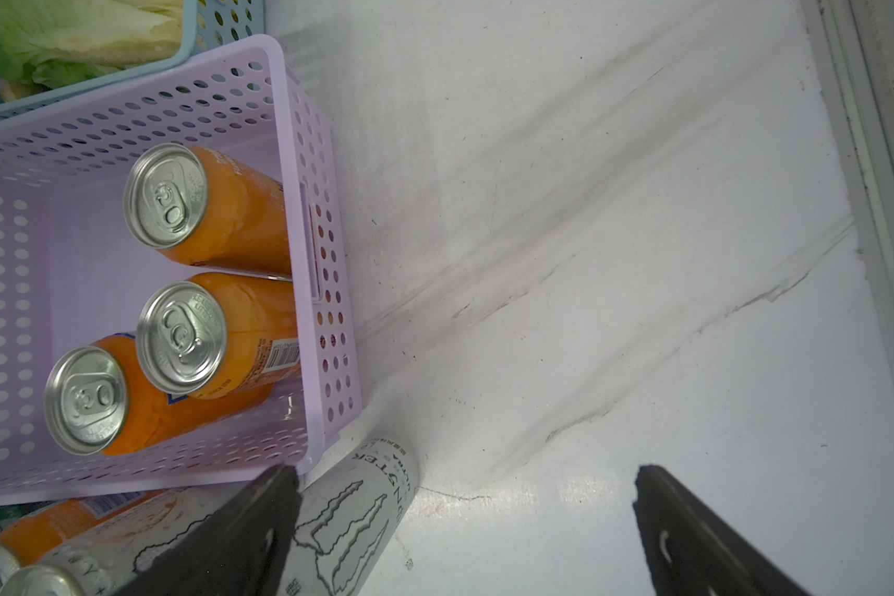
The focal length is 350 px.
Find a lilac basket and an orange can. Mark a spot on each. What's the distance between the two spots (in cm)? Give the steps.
Lilac basket: pixel (71, 278), depth ≈ 34.0 cm
Orange can: pixel (217, 344), depth ≈ 17.8 cm
Gap in the image plane ≈ 26.0 cm
Depth gap = 34.0 - 17.8 = 16.2 cm
Distance = √(gap in the image plane² + depth gap²) = √(26.0² + 16.2²) = 30.6 cm
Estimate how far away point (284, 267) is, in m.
0.25
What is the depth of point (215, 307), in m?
0.18
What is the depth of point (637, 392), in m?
0.25
